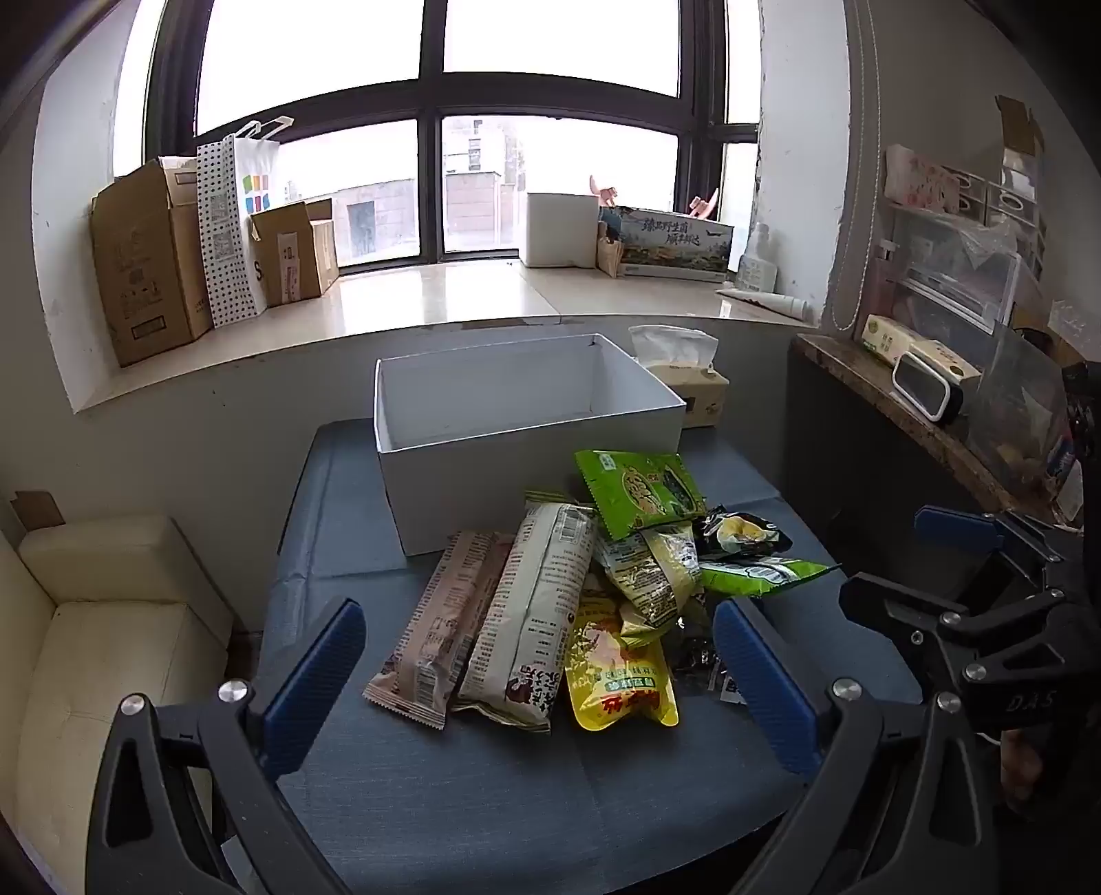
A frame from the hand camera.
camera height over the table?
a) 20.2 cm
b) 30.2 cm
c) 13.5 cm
b
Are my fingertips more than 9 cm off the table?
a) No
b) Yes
b
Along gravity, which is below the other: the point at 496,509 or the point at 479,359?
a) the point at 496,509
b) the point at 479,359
a
